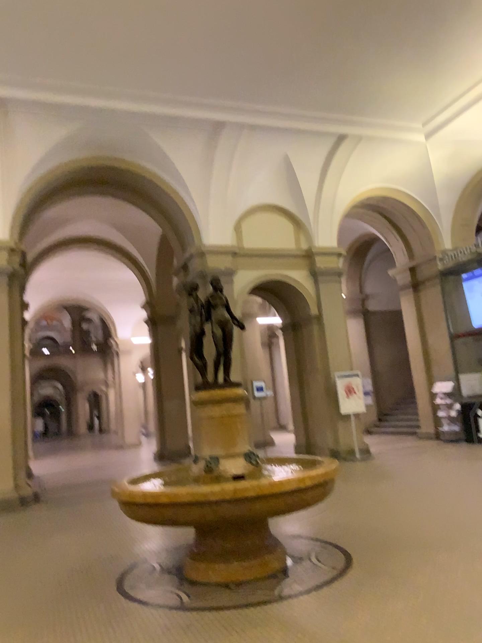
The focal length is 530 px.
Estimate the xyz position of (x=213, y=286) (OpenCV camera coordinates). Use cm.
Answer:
(-24, -26, 488)

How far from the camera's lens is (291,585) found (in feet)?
12.7

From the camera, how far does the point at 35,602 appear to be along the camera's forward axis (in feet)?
12.7

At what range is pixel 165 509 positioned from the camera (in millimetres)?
3766

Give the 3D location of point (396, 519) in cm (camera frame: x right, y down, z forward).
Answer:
(139, 182, 472)

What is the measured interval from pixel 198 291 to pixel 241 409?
1122 millimetres

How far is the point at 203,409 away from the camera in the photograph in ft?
15.1

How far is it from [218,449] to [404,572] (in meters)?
1.73

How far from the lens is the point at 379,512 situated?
494cm

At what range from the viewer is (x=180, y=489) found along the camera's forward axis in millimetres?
3713

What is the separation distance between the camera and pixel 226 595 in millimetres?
3822

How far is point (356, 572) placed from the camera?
3.90 metres

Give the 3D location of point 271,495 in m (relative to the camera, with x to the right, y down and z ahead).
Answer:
(0.22, 1.28, 3.78)

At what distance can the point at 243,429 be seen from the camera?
472cm
